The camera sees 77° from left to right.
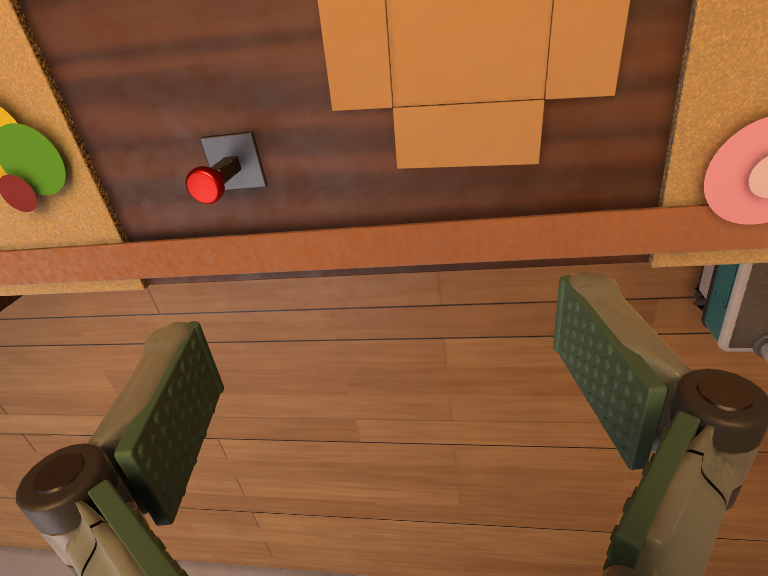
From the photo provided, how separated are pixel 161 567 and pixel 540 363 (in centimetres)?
162.7

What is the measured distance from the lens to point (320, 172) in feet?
1.69

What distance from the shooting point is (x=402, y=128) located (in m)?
0.47

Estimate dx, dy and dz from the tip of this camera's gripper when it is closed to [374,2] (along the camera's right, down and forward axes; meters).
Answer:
(-0.008, -0.259, 0.282)

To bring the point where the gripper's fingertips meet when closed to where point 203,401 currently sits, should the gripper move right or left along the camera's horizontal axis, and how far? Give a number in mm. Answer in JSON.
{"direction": "left", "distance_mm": 47}

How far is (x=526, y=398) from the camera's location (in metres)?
1.68

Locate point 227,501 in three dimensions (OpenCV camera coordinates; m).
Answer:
(-0.749, 1.022, 2.310)

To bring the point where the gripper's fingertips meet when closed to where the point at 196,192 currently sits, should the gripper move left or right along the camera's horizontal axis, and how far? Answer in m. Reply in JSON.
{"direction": "left", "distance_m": 0.179}

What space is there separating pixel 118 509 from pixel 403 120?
43.9cm

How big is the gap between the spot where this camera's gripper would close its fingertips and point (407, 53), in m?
0.38

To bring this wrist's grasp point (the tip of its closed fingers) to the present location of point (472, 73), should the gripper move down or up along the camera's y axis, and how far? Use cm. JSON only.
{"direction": "up", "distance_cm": 20.7}

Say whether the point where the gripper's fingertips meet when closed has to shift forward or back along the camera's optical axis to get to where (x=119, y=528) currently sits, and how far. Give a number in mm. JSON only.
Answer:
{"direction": "back", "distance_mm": 57}

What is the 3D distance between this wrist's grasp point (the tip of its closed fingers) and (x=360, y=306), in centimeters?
143.9

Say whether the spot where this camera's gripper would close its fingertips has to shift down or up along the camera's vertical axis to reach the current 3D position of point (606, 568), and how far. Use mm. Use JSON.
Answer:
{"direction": "down", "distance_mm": 31}

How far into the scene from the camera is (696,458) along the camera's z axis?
0.08 metres

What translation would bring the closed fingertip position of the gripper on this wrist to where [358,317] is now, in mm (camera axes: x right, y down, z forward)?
(-84, 85, 1462)

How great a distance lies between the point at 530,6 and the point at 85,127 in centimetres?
46.8

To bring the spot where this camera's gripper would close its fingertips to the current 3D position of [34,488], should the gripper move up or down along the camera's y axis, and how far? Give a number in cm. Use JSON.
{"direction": "down", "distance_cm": 2.3}

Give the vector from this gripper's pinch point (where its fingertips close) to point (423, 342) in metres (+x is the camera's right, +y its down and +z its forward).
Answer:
(0.132, 0.170, 1.479)

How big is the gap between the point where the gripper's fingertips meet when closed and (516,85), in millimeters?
380
